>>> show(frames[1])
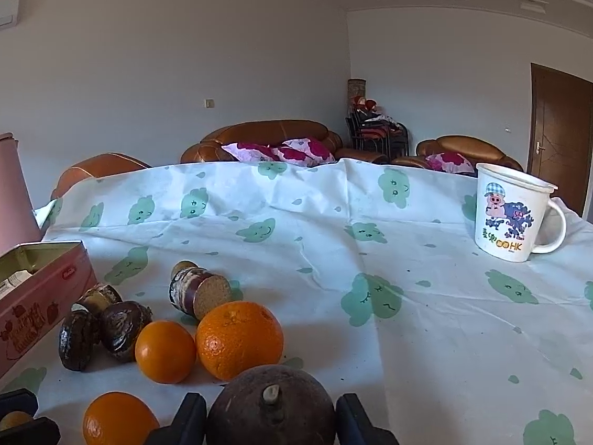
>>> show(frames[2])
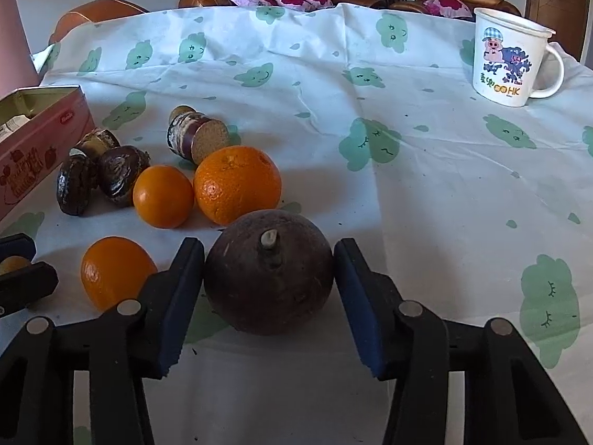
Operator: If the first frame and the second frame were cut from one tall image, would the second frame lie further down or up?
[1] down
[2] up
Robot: [1]
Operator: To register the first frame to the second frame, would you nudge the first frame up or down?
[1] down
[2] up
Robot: [2]
